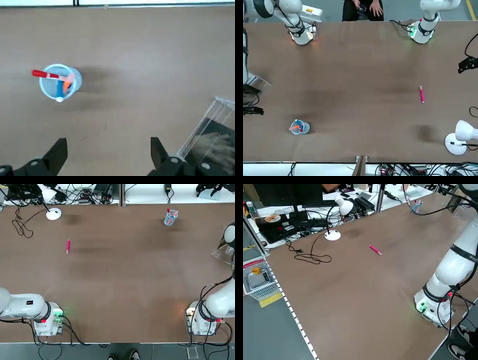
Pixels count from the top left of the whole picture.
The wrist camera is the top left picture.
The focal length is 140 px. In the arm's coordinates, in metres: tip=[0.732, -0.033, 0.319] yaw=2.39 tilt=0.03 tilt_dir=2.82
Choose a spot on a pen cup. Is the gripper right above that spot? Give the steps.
Pen cup: pixel (58, 83)
Spot straight below the gripper: (113, 95)
Error right in the image ≈ -0.146 m
Error up in the image ≈ 0.046 m
Image right, in the arm's axes = (cos(yaw), sin(yaw)) = (cos(2.39), sin(2.39)) = (-0.731, 0.683)
Image up, in the arm's axes = (-sin(yaw), cos(yaw)) = (-0.683, -0.731)
Move = error right · image right + error up · image up = -0.146 · (-0.731, 0.683) + 0.046 · (-0.683, -0.731) = (0.075, -0.133) m
Goal = tip + move = (0.732, -0.033) + (0.075, -0.133) = (0.807, -0.166) m
Length of the move = √(0.075² + (-0.133)²) = 0.153 m
Lined up (within 0.02 m)? 0.153 ≥ 0.02, so no
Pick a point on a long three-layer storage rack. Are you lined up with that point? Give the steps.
Long three-layer storage rack: pixel (205, 126)
Spot straight below the gripper: (113, 95)
Error right in the image ≈ 0.304 m
Error up in the image ≈ -0.105 m
Image right, in the arm's axes = (cos(yaw), sin(yaw)) = (cos(2.39), sin(2.39)) = (-0.731, 0.683)
Image up, in the arm's axes = (-sin(yaw), cos(yaw)) = (-0.683, -0.731)
Move = error right · image right + error up · image up = 0.304 · (-0.731, 0.683) + (-0.105) · (-0.683, -0.731) = (-0.151, 0.284) m
Goal = tip + move = (0.732, -0.033) + (-0.151, 0.284) = (0.581, 0.251) m
Length of the move = √((-0.151)² + 0.284²) = 0.322 m
Lined up (within 0.02 m)? 0.322 ≥ 0.02, so no
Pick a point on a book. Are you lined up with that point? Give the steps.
Book: pixel (217, 146)
Spot straight below the gripper: (113, 95)
Error right in the image ≈ 0.298 m
Error up in the image ≈ -0.139 m
Image right, in the arm's axes = (cos(yaw), sin(yaw)) = (cos(2.39), sin(2.39)) = (-0.731, 0.683)
Image up, in the arm's axes = (-sin(yaw), cos(yaw)) = (-0.683, -0.731)
Move = error right · image right + error up · image up = 0.298 · (-0.731, 0.683) + (-0.139) · (-0.683, -0.731) = (-0.123, 0.305) m
Goal = tip + move = (0.732, -0.033) + (-0.123, 0.305) = (0.609, 0.272) m
Length of the move = √((-0.123)² + 0.305²) = 0.329 m
Lined up (within 0.02 m)? 0.329 ≥ 0.02, so no
